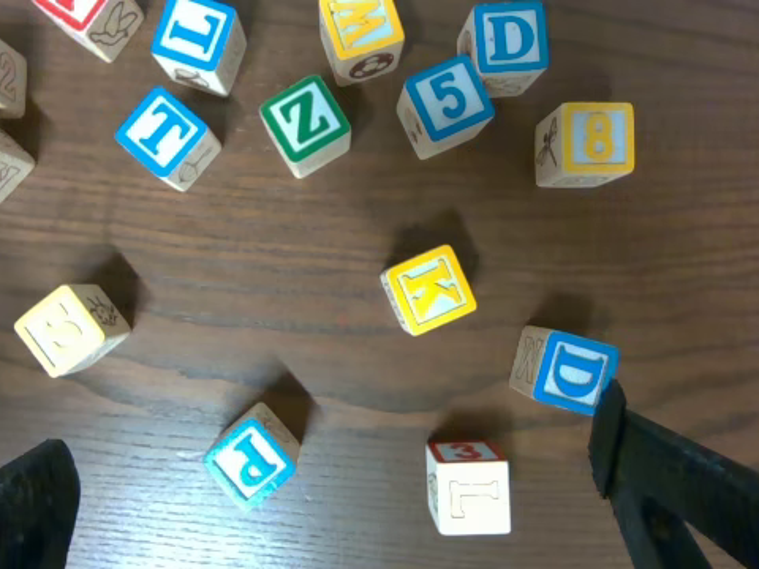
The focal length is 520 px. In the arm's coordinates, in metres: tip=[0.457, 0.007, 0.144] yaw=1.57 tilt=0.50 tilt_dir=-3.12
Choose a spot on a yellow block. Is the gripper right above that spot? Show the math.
Yellow block: pixel (427, 286)
Where the gripper would land: (326, 377)
Offset right in the image ≈ 0.042 m
Offset up in the image ≈ 0.042 m
Image right, in the arm's axes = (cos(yaw), sin(yaw)) = (cos(1.57), sin(1.57)) = (0.001, 1.000)
Image up, in the arm's axes = (-sin(yaw), cos(yaw)) = (-1.000, 0.001)
Move = offset right × image right + offset up × image up = 0.042 × (0.001, 1.000) + 0.042 × (-1.000, 0.001) = (-0.042, 0.042) m
Target = tip + move = (0.457, 0.007) + (-0.042, 0.042) = (0.415, 0.049) m
Distance to move = √((-0.042)² + 0.042²) = 0.059 m
Lined up (within 0.02 m)? 0.059 ≥ 0.02, so no
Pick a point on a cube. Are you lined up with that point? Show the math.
Cube: pixel (445, 105)
Where the gripper would land: (326, 377)
Offset right in the image ≈ 0.049 m
Offset up in the image ≈ 0.118 m
Image right, in the arm's axes = (cos(yaw), sin(yaw)) = (cos(1.57), sin(1.57)) = (0.001, 1.000)
Image up, in the arm's axes = (-sin(yaw), cos(yaw)) = (-1.000, 0.001)
Move = offset right × image right + offset up × image up = 0.049 × (0.001, 1.000) + 0.118 × (-1.000, 0.001) = (-0.118, 0.049) m
Target = tip + move = (0.457, 0.007) + (-0.118, 0.049) = (0.339, 0.056) m
Distance to move = √((-0.118)² + 0.049²) = 0.128 m
Lined up (within 0.02 m)? 0.128 ≥ 0.02, so no
